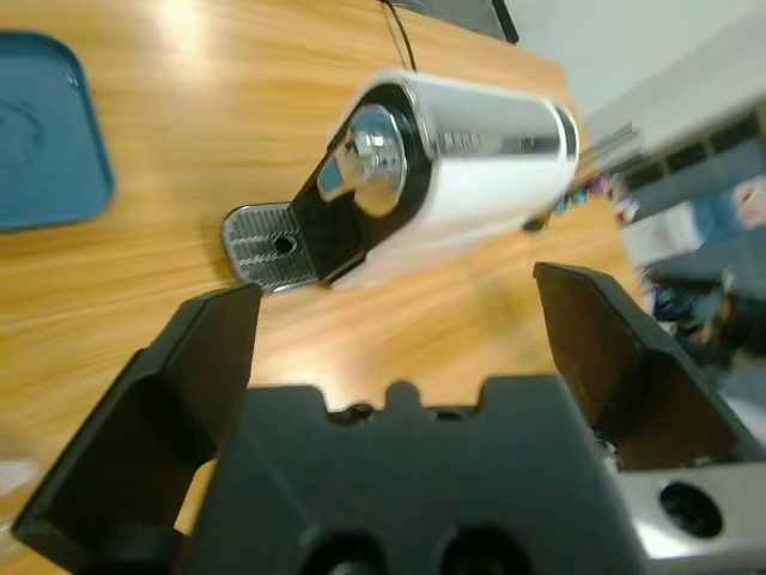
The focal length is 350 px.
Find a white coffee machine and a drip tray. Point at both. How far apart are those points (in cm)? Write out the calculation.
White coffee machine: pixel (437, 164), depth ≈ 20.8 cm
Drip tray: pixel (265, 244), depth ≈ 33.1 cm
Gap across the image ≈ 14.6 cm
Depth gap = 33.1 - 20.8 = 12.3 cm
Total distance = √(gap across the image² + depth gap²) = √(14.6² + 12.3²) = 19.1 cm
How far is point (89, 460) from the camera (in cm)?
5.8
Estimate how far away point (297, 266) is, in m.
0.346
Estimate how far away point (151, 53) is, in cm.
33.4
